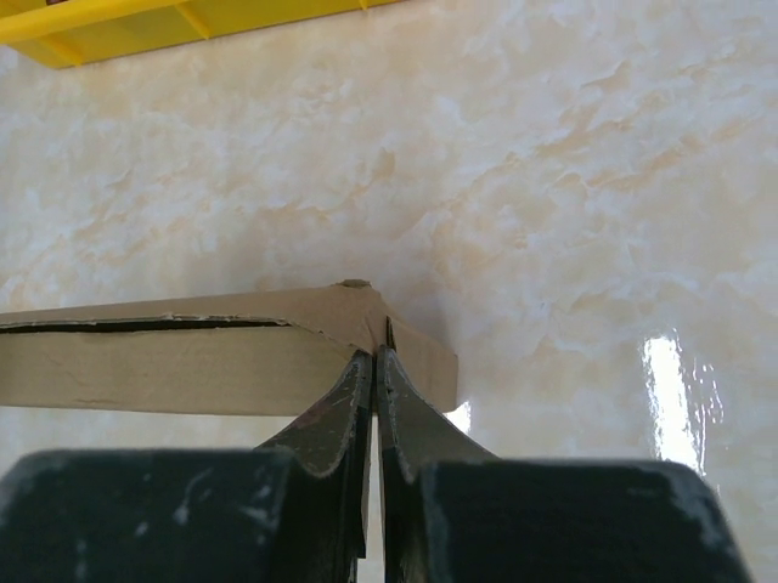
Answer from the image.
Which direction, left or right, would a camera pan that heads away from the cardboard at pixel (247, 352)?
Right.
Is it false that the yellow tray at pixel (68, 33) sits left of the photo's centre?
No.
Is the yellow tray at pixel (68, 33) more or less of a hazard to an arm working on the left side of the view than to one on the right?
More.
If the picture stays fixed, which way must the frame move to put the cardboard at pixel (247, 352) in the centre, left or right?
Left.
